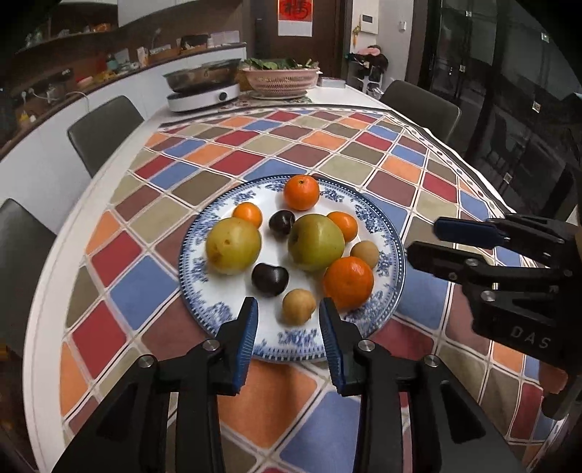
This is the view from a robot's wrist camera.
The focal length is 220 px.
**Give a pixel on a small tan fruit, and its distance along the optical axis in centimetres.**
(299, 306), 15.8 centimeters

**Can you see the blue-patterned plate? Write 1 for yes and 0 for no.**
1

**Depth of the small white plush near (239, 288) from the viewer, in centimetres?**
no small white plush in this image

